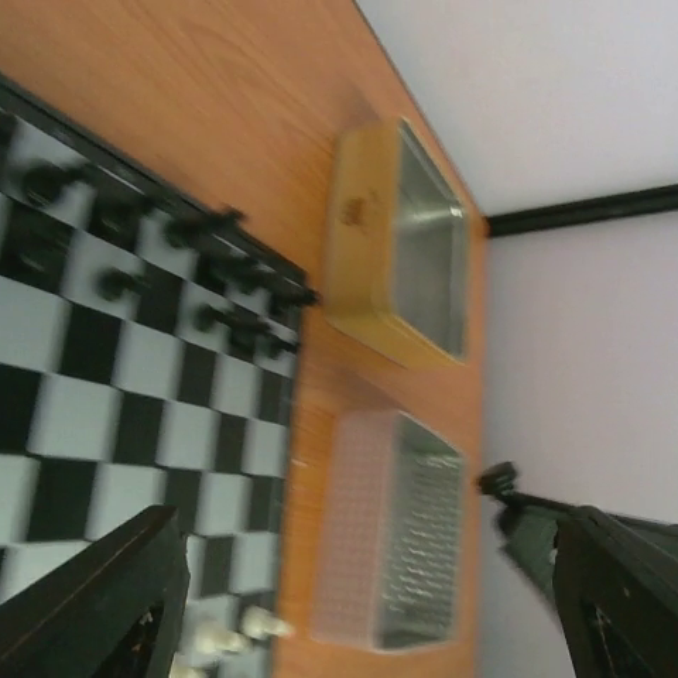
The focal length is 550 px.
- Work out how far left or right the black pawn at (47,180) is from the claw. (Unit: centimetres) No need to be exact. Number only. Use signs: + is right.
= -13
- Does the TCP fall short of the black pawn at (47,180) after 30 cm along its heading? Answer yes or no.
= no
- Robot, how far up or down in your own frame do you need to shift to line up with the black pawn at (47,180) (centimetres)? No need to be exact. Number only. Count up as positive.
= +4
